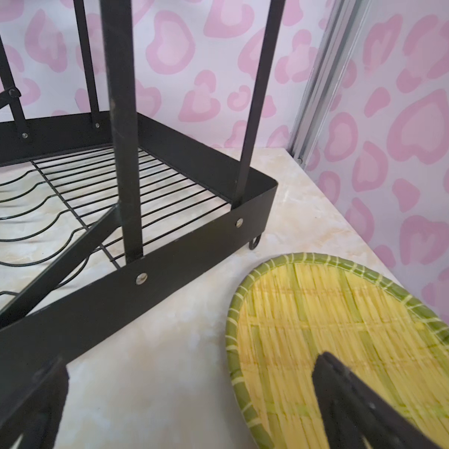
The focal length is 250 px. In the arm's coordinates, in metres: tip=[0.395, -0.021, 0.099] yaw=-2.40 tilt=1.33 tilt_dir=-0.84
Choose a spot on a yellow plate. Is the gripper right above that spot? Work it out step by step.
Yellow plate: pixel (311, 303)
Going straight down, the gripper lands at: (178, 435)
Offset right in the picture ≈ 0.111 m
Offset up in the picture ≈ 0.081 m
Picture right, in the arm's axes = (cos(yaw), sin(yaw)) = (cos(-2.40), sin(-2.40)) = (-0.737, -0.675)
Picture up, in the arm's axes = (-sin(yaw), cos(yaw)) = (0.675, -0.737)
Move = offset right · picture right + offset up · picture up = 0.111 · (-0.737, -0.675) + 0.081 · (0.675, -0.737) = (-0.027, -0.135) m
Goal = tip + move = (0.395, -0.021) + (-0.027, -0.135) = (0.368, -0.156) m
Distance to move = √((-0.027)² + (-0.135)²) = 0.138 m
Lined up (within 0.02 m)? 0.138 ≥ 0.02, so no
